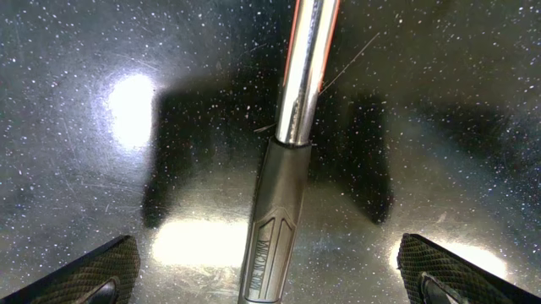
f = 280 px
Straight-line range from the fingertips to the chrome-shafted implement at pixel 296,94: 5.4 centimeters.
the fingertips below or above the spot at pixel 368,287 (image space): Above.
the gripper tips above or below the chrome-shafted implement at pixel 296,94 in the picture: Below.
